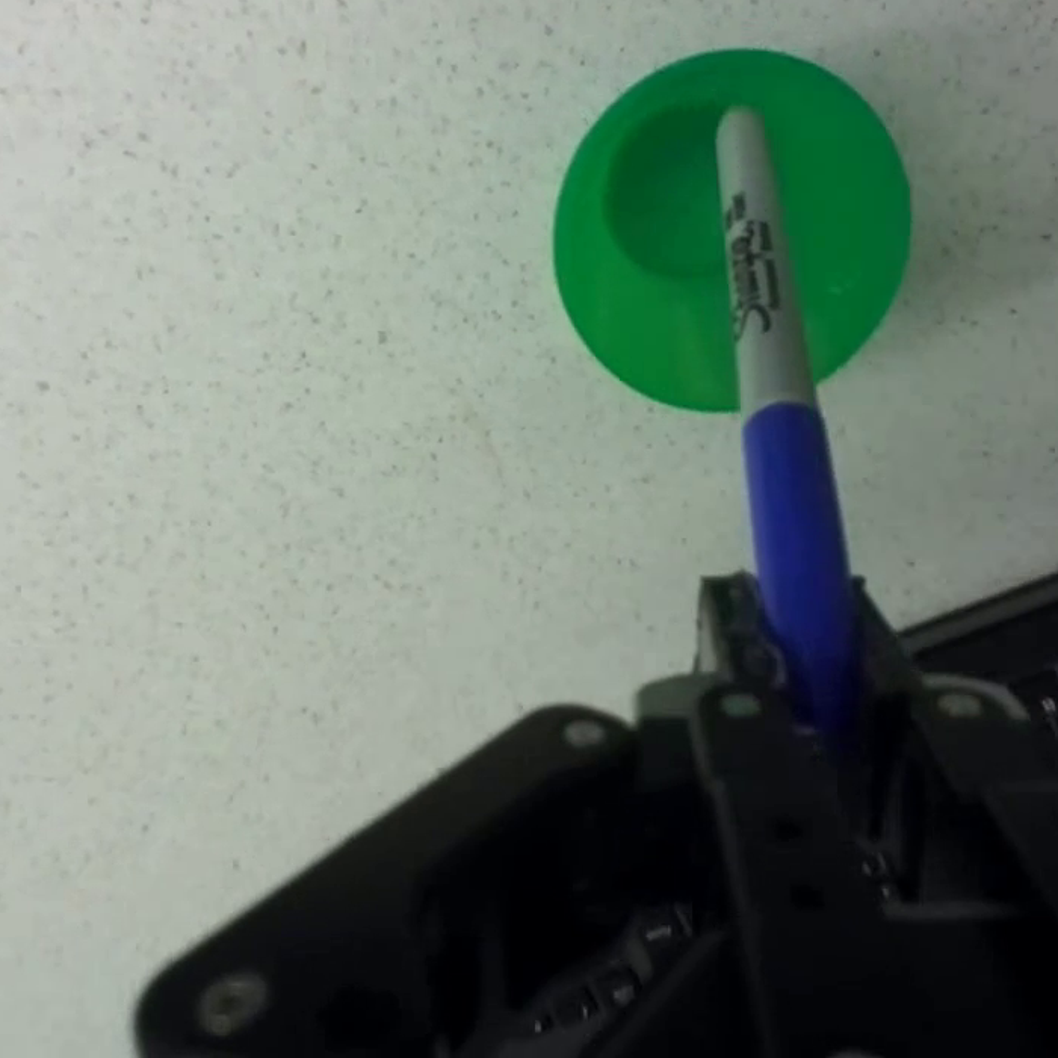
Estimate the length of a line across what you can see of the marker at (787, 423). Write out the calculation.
Real span ~ 1.2 cm
Edges: (742, 430), (821, 418)
Span in the image = sqrt((821 - 742)**2 + (430 - 418)**2) = 80 px
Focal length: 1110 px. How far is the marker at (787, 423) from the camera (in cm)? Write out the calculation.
Distance from the camera = focal length * real span / span in the image = 1110 * 1.2 / 80 = 16.6 cm
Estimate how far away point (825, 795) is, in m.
0.10
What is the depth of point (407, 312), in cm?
32.3
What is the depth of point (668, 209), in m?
0.26
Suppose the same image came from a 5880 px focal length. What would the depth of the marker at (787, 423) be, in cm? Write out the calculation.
Distance from the camera = focal length * real span / span in the image = 5880 * 1.2 / 80 = 88.2 cm
